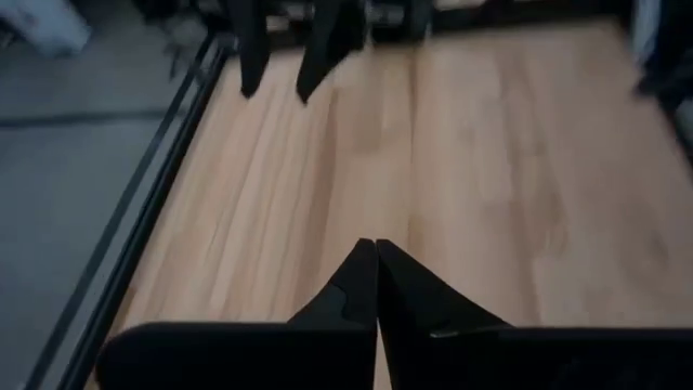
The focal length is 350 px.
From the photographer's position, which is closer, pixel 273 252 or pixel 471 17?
pixel 273 252

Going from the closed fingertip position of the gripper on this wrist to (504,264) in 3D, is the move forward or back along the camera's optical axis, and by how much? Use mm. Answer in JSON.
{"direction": "forward", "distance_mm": 293}

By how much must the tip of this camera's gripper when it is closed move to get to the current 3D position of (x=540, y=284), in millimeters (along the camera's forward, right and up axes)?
(275, 202, -75)

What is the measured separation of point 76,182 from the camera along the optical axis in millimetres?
2243

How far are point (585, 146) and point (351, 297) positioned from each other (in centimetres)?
53.6

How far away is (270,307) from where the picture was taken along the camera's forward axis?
42.7cm

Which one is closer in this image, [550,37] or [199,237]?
[199,237]

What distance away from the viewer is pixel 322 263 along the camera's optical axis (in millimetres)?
443

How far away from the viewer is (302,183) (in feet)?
1.773

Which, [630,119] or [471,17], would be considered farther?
[471,17]

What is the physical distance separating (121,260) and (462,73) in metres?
0.629

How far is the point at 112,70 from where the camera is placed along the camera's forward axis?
112.96 inches

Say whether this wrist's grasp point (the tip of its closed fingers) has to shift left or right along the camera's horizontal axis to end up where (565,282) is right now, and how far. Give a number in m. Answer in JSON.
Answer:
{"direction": "right", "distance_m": 0.228}

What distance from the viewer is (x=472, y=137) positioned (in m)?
0.530

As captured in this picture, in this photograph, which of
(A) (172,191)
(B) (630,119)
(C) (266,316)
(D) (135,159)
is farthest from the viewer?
(D) (135,159)

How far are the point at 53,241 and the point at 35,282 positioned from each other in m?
0.245

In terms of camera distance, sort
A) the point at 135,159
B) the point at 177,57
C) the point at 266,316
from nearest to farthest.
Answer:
1. the point at 266,316
2. the point at 135,159
3. the point at 177,57

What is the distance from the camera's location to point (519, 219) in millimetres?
427

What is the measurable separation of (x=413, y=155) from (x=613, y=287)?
29.3 cm

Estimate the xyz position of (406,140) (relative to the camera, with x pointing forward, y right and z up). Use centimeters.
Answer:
(55.1, 9.0, 9.2)

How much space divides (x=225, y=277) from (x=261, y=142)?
0.254m

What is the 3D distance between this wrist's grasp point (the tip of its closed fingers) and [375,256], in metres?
0.019

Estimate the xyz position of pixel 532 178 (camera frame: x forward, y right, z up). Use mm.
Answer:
(451, 237, 27)

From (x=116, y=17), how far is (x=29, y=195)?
6.709 ft

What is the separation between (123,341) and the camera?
34mm

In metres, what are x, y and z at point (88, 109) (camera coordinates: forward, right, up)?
(2.647, -1.990, 0.680)

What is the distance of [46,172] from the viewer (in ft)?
7.732
